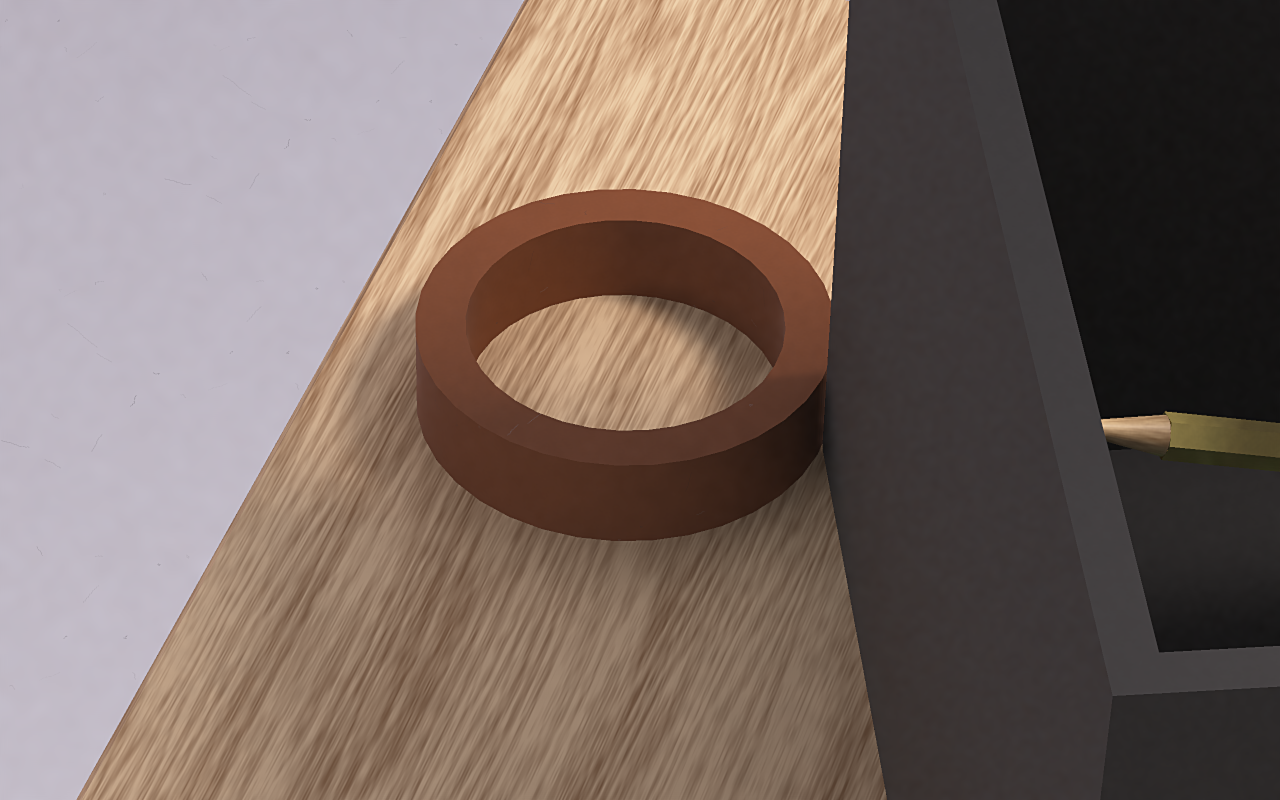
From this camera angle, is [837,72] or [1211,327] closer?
[1211,327]

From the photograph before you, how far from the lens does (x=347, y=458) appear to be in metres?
1.15

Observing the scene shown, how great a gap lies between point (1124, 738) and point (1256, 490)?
357 mm

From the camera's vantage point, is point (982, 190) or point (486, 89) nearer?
point (982, 190)

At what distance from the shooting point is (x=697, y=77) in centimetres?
126.0

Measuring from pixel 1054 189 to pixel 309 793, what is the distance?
216 mm

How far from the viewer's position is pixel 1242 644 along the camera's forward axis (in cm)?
110.4

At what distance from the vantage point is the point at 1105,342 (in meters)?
1.13

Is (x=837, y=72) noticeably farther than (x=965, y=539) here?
Yes

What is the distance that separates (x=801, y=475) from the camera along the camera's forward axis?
1.15 m

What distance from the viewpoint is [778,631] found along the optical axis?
3.637 feet

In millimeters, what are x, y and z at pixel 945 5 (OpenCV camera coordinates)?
(58, -75, 927)

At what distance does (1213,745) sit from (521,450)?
13.68 inches

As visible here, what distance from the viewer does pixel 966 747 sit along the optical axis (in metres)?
0.95

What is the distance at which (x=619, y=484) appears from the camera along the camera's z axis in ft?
3.67

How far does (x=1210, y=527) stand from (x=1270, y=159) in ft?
0.30

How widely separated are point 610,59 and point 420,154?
126.0cm

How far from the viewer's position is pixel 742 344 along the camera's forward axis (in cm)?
118.2

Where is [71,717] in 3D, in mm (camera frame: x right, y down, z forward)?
(-259, 145, 2213)

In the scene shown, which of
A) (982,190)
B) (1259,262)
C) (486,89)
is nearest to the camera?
(982,190)

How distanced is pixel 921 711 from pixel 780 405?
139 millimetres

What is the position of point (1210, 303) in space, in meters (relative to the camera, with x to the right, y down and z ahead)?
(0.132, -0.022, 1.124)

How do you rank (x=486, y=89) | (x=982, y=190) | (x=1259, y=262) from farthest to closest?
(x=486, y=89) > (x=1259, y=262) > (x=982, y=190)
